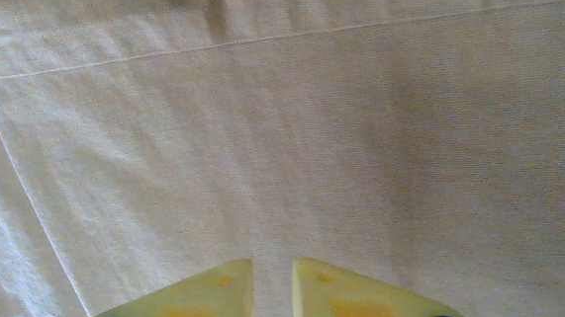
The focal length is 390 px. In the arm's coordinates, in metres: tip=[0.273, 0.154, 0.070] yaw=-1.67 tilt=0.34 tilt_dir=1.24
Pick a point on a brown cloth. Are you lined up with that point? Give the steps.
Brown cloth: pixel (349, 95)
Where the gripper would land: (322, 170)
Gap right in the image ≈ 0.009 m
Gap up in the image ≈ 0.030 m
Image right, in the arm's axes = (cos(yaw), sin(yaw)) = (cos(-1.67), sin(-1.67)) = (-0.099, -0.995)
Image up, in the arm's axes = (-sin(yaw), cos(yaw)) = (0.995, -0.099)
Move = gap right * image right + gap up * image up = 0.009 * (-0.099, -0.995) + 0.030 * (0.995, -0.099) = (0.029, -0.012) m
Goal = tip + move = (0.273, 0.154) + (0.029, -0.012) = (0.302, 0.142) m
Length of the move = sqrt(0.029^2 + (-0.012)^2) = 0.031 m
Lined up (within 0.02 m)? 0.031 >= 0.02, so no
